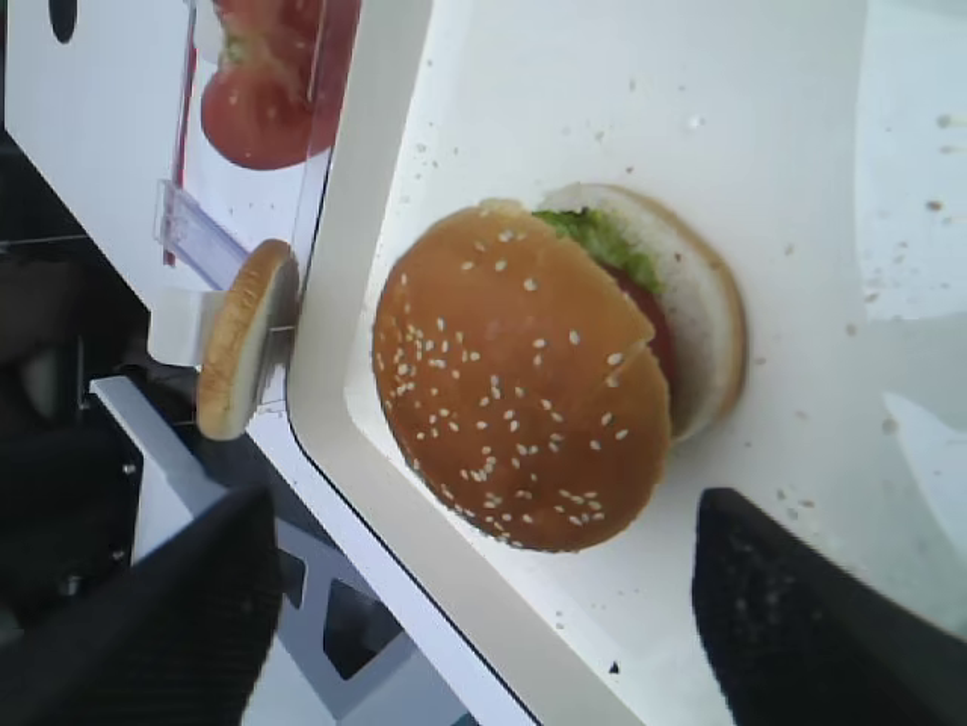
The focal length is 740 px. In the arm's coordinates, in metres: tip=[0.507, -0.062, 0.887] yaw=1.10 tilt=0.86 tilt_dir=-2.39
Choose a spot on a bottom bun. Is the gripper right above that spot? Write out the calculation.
Bottom bun: pixel (700, 298)
Going straight down, the gripper lands at: (790, 436)
Error right in the image ≈ -0.018 m
Error up in the image ≈ 0.035 m
Image right, in the arm's axes = (cos(yaw), sin(yaw)) = (cos(1.10), sin(1.10)) = (0.454, 0.891)
Image up, in the arm's axes = (-sin(yaw), cos(yaw)) = (-0.891, 0.454)
Move = error right × image right + error up × image up = -0.018 × (0.454, 0.891) + 0.035 × (-0.891, 0.454) = (-0.039, 0.000) m
Goal = tip + move = (0.507, -0.062) + (-0.039, 0.000) = (0.468, -0.062) m
Distance to move = √((-0.039)² + 0.000²) = 0.039 m
Lined up (within 0.02 m)? 0.039 ≥ 0.02, so no
